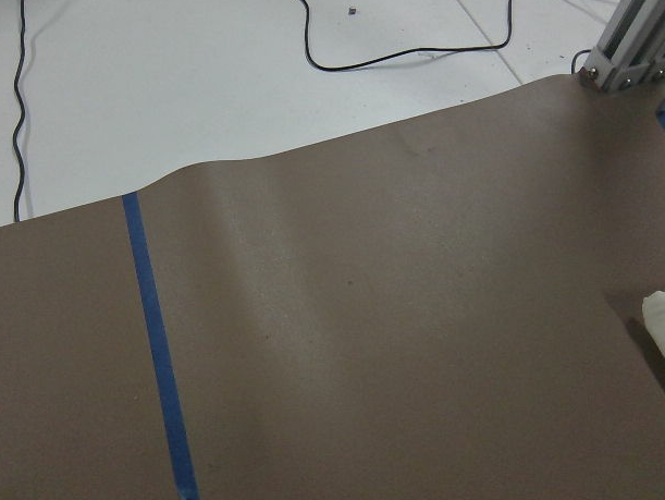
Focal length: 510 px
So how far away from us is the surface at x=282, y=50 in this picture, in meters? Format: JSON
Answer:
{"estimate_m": 0.58}
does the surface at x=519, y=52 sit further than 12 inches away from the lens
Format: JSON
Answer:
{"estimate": true}
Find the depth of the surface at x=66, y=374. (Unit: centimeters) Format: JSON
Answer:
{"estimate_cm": 29}
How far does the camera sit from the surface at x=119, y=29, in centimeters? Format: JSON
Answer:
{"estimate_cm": 60}
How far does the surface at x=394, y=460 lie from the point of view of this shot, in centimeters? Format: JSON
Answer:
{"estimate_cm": 27}
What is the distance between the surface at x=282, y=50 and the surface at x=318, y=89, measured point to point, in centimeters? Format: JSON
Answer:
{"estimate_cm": 8}
